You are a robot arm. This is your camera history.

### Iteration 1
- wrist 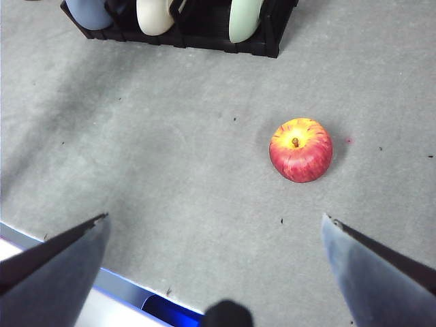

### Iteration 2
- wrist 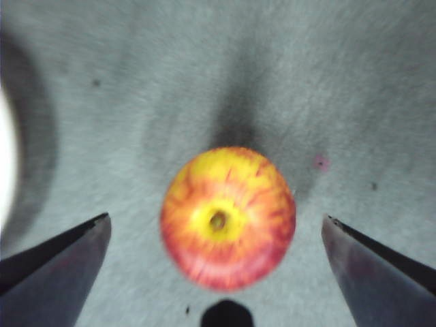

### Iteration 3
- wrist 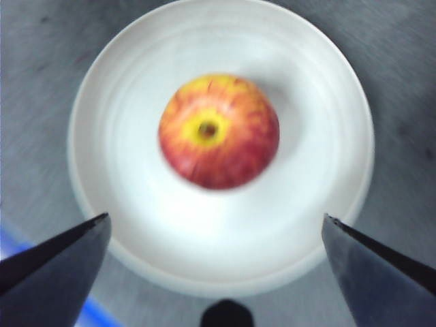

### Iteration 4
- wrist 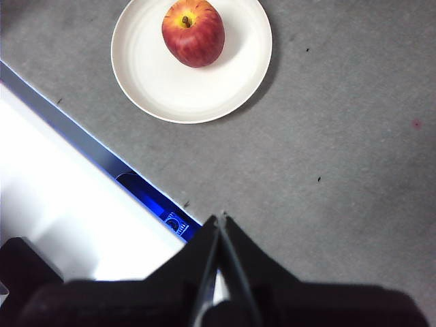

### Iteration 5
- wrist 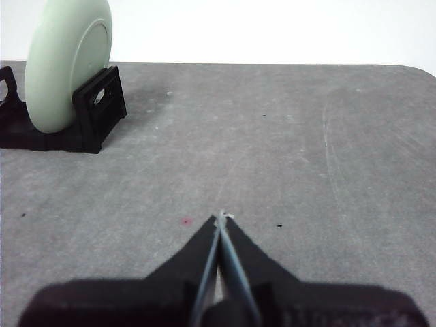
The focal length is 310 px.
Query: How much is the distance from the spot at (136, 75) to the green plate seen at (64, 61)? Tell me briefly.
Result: About 333 millimetres.
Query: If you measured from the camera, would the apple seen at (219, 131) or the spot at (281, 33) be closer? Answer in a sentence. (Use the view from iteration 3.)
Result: Pretty sure it's the apple seen at (219, 131).
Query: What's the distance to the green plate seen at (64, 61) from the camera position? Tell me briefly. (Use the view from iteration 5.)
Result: Approximately 320 millimetres.
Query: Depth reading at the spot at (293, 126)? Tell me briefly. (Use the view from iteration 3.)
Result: Around 220 millimetres.
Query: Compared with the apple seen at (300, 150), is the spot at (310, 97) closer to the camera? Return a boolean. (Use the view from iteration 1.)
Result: false
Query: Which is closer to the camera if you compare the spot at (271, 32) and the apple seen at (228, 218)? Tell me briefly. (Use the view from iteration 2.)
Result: Looks like the apple seen at (228, 218).
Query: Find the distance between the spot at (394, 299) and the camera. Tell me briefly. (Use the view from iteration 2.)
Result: Looks like 91 millimetres.
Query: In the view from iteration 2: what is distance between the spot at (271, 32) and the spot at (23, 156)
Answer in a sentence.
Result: I get 190 millimetres.
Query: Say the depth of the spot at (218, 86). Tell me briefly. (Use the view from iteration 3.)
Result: 162 millimetres or so.
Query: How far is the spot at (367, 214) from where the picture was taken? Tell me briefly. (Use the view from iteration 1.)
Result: 350 millimetres from the camera.
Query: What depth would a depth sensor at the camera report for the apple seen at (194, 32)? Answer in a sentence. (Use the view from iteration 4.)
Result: The camera is 336 millimetres from the apple seen at (194, 32).
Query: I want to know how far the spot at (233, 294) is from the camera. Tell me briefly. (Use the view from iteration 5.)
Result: 95 millimetres, roughly.
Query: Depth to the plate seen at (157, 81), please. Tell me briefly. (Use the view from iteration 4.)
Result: Somewhere near 398 millimetres.
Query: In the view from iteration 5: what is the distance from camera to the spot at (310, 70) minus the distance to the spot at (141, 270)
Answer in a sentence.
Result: The gap is 420 millimetres.
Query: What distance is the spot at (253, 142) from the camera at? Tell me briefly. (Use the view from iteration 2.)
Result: Around 207 millimetres.
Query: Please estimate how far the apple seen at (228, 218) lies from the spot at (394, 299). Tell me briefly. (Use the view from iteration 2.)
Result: Straight line: 75 millimetres.
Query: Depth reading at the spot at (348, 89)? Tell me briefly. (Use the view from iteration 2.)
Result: Close to 203 millimetres.
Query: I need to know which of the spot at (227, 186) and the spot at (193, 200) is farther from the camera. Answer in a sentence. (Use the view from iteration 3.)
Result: The spot at (193, 200) is deeper.
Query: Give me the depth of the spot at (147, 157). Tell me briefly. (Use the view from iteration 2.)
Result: Maybe 210 millimetres.
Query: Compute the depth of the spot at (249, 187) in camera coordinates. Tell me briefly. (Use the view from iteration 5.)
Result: Somewhere near 335 millimetres.
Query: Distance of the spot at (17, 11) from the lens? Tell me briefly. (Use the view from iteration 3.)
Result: Depth: 243 millimetres.
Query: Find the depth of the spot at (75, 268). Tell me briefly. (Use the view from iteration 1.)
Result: 100 millimetres from the camera.
